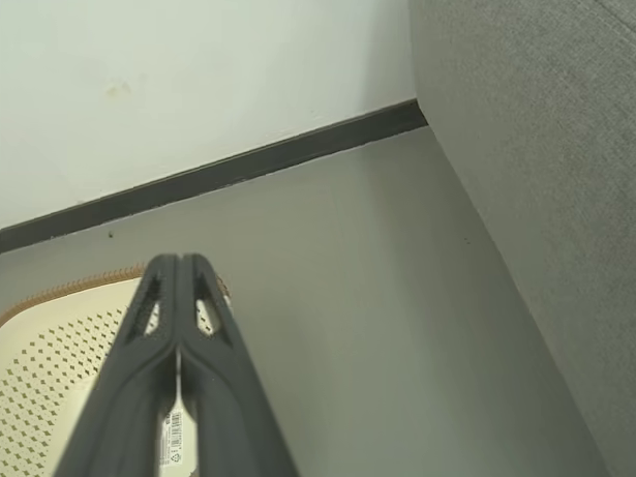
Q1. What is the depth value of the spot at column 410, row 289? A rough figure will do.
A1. 57 cm

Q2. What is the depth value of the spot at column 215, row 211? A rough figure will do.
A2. 72 cm

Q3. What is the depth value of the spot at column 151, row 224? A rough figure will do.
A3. 74 cm

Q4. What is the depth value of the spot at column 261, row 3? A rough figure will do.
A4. 58 cm

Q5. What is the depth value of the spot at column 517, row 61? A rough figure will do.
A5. 33 cm

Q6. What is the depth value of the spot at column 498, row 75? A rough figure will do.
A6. 36 cm

